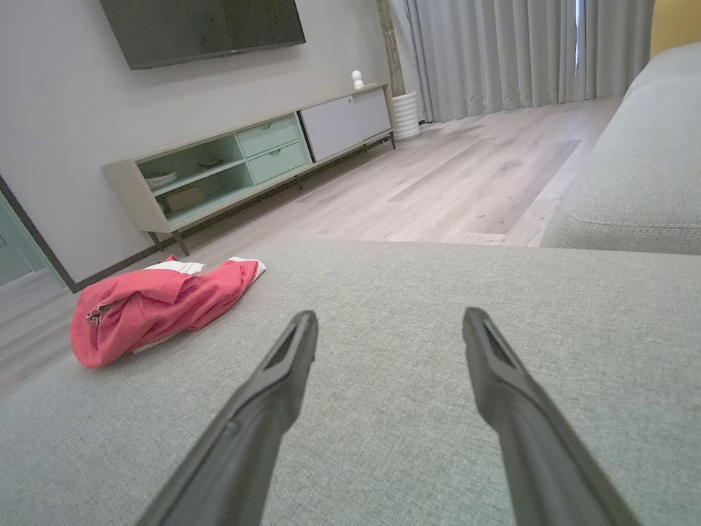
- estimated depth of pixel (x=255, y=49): 2.342 m.
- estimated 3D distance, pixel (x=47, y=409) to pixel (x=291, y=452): 0.273 m.
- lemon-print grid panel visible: No.
